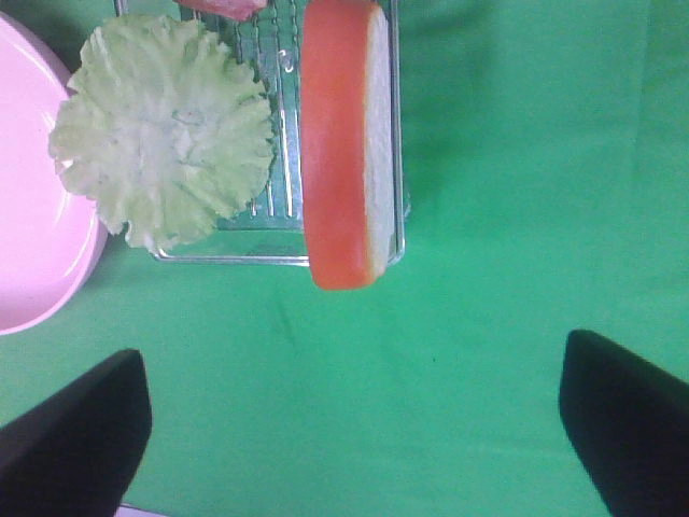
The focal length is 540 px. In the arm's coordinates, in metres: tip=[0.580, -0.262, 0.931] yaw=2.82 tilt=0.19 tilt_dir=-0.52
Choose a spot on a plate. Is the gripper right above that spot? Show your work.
Plate: at (54, 236)
Going straight down, the gripper lands at: (375, 273)
Gap right in the image ≈ -0.219 m
Gap up in the image ≈ -0.044 m (measured in the arm's xy plane; from this camera angle, the point appears above the landing spot)
Image right, in the arm's axes = (cos(yaw), sin(yaw)) = (cos(2.82), sin(2.82)) = (-0.949, 0.316)
Image up, in the arm's axes = (-sin(yaw), cos(yaw)) = (-0.316, -0.949)
Move = gap right * image right + gap up * image up = -0.219 * (-0.949, 0.316) + (-0.044) * (-0.316, -0.949) = (0.222, -0.027) m
New position = tip + move = (0.580, -0.262) + (0.222, -0.027) = (0.802, -0.289) m
Distance to move = sqrt(0.222^2 + (-0.027)^2) = 0.224 m
Lined up (within 0.02 m)? 0.224 >= 0.02, so no
